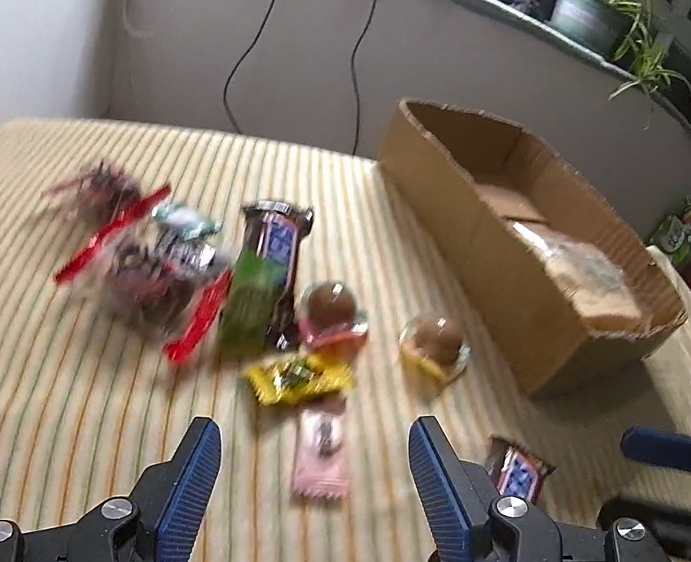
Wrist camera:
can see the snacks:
Yes.
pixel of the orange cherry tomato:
Not in the image.
